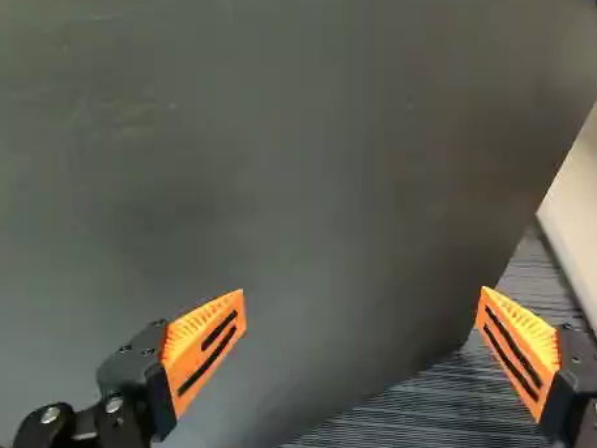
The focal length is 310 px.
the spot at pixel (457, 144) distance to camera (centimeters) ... 38.2
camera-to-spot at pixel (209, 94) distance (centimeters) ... 27.4
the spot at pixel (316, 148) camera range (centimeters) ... 33.2
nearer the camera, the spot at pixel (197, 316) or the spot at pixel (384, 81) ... spot at pixel (197, 316)
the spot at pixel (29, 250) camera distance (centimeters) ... 31.9
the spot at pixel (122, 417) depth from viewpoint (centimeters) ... 11.1
